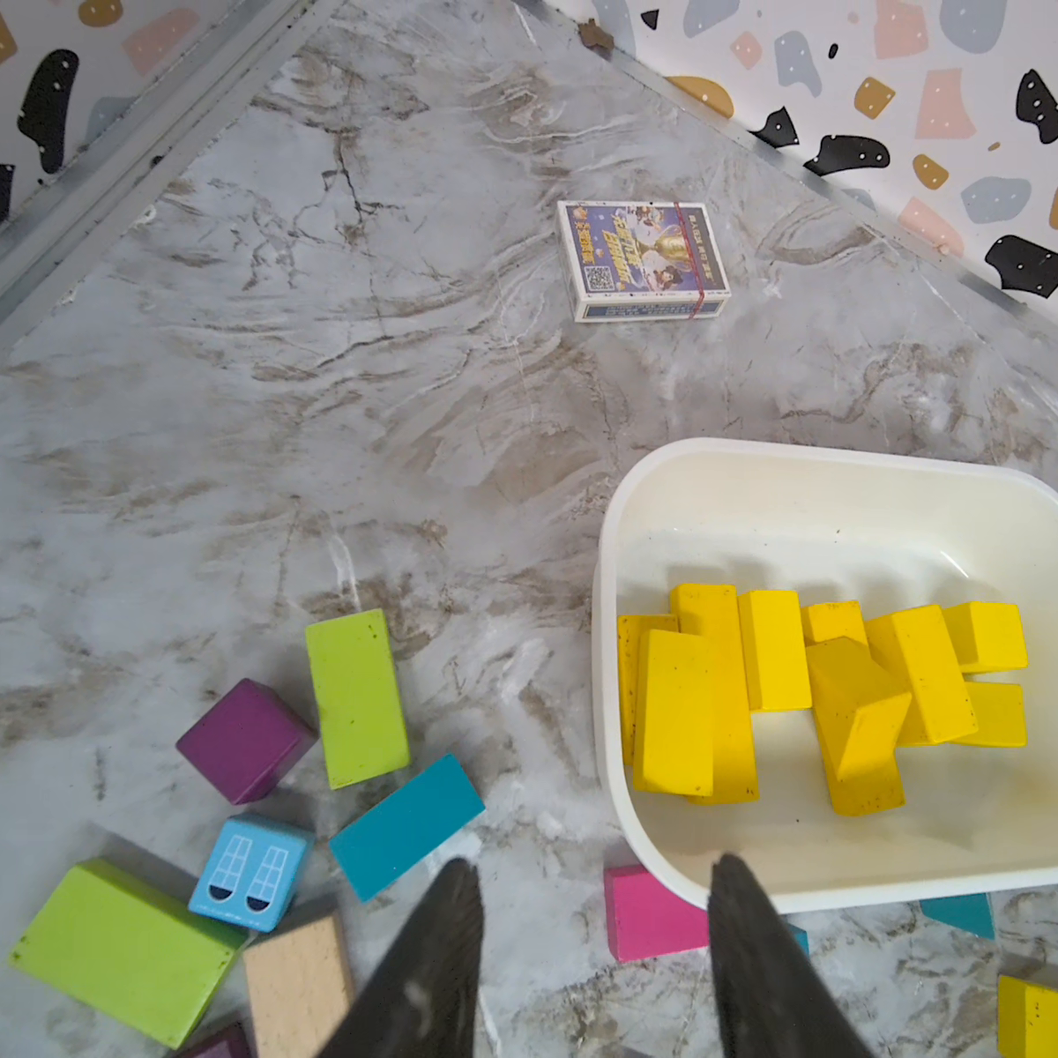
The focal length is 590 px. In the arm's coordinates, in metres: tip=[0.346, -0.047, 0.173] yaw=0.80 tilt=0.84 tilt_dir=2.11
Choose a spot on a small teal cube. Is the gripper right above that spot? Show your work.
Small teal cube: pixel (247, 887)
Spot straight below the gripper: (494, 817)
Error right in the picture ≈ -0.083 m
Error up in the picture ≈ -0.018 m
Picture right, in the arm's axes = (cos(yaw), sin(yaw)) = (cos(0.80), sin(0.80)) = (0.697, 0.717)
Picture up, in the arm's axes = (-sin(yaw), cos(yaw)) = (-0.717, 0.697)
Move = error right × picture right + error up × picture up = -0.083 × (0.697, 0.717) + (-0.018) × (-0.717, 0.697) = (-0.045, -0.072) m
Target = tip + move = (0.346, -0.047) + (-0.045, -0.072) = (0.301, -0.119) m
Length of the move = √((-0.045)² + (-0.072)²) = 0.085 m
Lined up (within 0.02 m)? 0.085 ≥ 0.02, so no
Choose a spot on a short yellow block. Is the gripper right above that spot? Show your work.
Short yellow block: pixel (675, 666)
Spot straight below the gripper: (494, 817)
Error right in the picture ≈ 0.066 m
Error up in the picture ≈ 0.053 m
Picture right, in the arm's axes = (cos(yaw), sin(yaw)) = (cos(0.80), sin(0.80)) = (0.697, 0.717)
Picture up, in the arm's axes = (-sin(yaw), cos(yaw)) = (-0.717, 0.697)
Move = error right × picture right + error up × picture up = 0.066 × (0.697, 0.717) + 0.053 × (-0.717, 0.697) = (0.008, 0.084) m
Target = tip + move = (0.346, -0.047) + (0.008, 0.084) = (0.354, 0.037) m
Length of the move = √(0.008² + 0.084²) = 0.084 m
Lined up (within 0.02 m)? 0.084 ≥ 0.02, so no
